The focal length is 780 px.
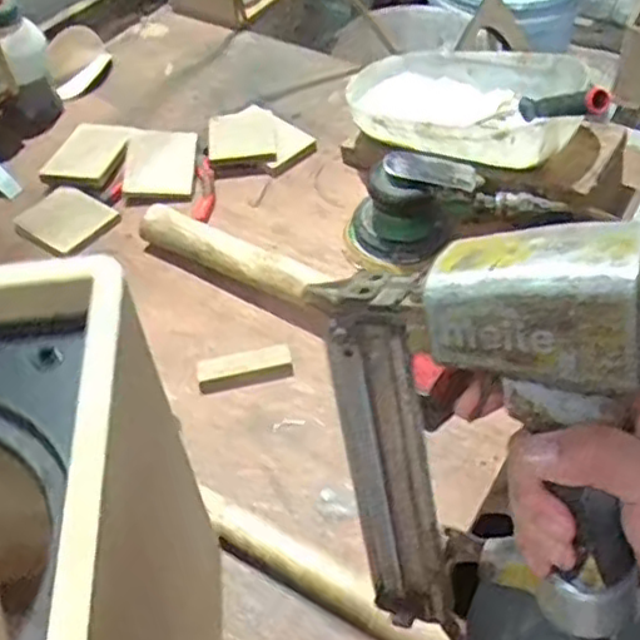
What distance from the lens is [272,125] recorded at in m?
0.857

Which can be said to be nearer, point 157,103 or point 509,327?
point 509,327

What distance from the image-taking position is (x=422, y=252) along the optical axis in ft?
2.461

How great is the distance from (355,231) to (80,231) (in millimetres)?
272

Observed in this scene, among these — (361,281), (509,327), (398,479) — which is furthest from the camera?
(398,479)

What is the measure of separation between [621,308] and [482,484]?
355mm

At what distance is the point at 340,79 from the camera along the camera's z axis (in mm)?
931

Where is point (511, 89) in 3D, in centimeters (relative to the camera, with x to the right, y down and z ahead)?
(20.1, -24.2, 79.2)

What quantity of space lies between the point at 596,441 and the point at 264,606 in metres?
0.325

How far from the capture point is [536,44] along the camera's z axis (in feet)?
4.520

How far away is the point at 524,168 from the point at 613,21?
1.247m

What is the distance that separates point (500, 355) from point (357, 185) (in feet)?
1.741

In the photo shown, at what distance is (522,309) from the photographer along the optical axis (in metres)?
0.297

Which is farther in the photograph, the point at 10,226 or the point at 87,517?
the point at 10,226

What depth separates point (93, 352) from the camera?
13.19 inches

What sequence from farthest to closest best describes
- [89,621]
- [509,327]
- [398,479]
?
[398,479]
[509,327]
[89,621]

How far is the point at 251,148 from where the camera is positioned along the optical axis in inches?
33.32

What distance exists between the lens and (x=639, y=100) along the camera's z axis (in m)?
1.564

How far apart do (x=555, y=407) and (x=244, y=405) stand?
0.375 metres

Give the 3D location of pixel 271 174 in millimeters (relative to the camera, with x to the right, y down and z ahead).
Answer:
(-53, -159, 847)

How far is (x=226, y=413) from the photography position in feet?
2.168

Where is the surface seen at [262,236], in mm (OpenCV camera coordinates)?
(-58, -86, 794)

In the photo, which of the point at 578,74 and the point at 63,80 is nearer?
the point at 578,74
